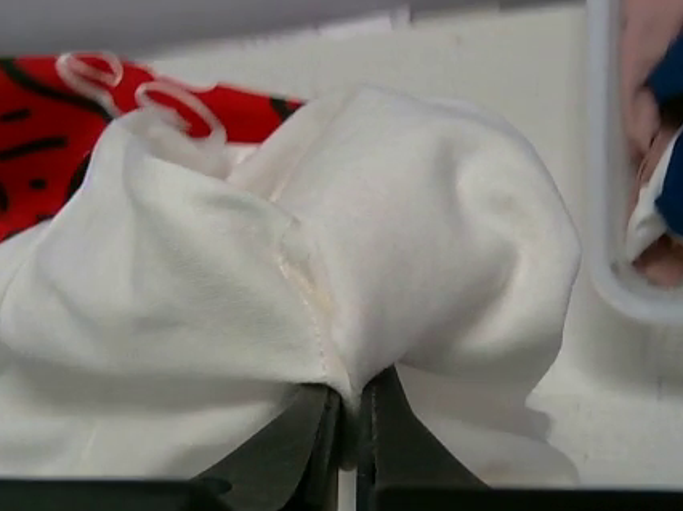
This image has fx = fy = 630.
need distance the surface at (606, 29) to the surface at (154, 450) 36.8 cm
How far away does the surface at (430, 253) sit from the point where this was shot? 14.2 cm
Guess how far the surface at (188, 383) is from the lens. 14.4 cm
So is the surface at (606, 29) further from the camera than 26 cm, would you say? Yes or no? yes
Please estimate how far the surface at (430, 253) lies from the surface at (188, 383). 6.3 cm
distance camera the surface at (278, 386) 13.3 cm
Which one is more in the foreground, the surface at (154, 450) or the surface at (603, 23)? the surface at (154, 450)
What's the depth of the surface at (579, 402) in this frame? 39.8 cm
